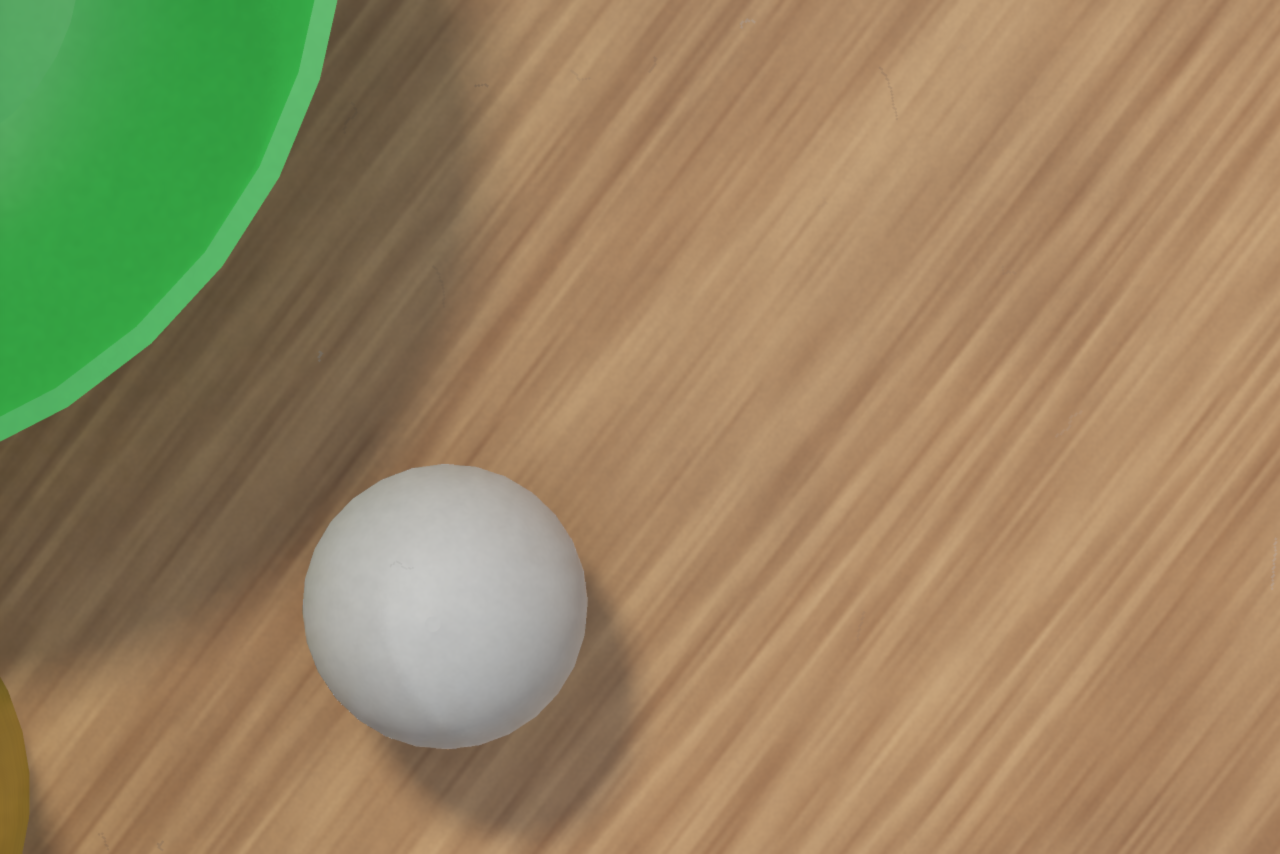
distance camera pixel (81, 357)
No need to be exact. approximately 305 mm
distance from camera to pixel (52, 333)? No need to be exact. approximately 319 mm
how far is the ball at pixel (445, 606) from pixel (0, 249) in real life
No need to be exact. approximately 94 mm
